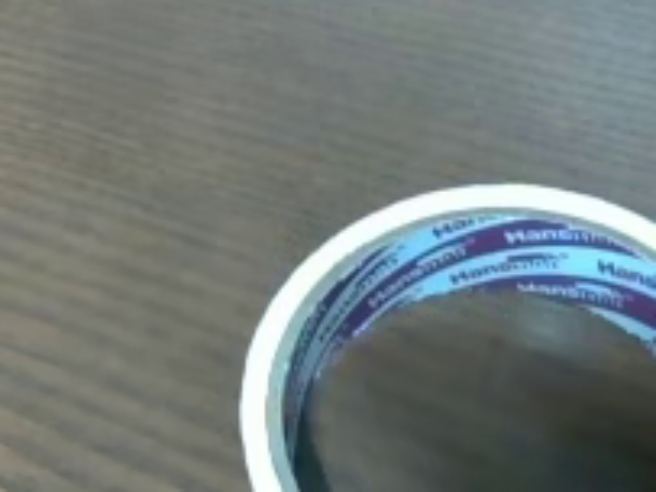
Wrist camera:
**Checking: how far is the point at (46, 79) from the white tape roll at (518, 448) (m)? Format: JSON**
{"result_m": 0.143}

**Give me the depth of the white tape roll at (518, 448). Measure in m. Format: JSON**
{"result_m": 0.195}

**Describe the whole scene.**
A roll of white tape lies on a brownish-grey surface with a wood-grain look, partly cut off by the right and bottom edges of the photo. The inside of its core has light blue and purple bands with repeated lettering. The rest of the surface in view is bare, and the picture is slightly blurry.

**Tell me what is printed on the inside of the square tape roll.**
The tape roll is round, not square; its inside has repeated brand lettering.

**How far is the point at (59, 270) from where the picture was taken (m)? Format: JSON**
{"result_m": 0.223}

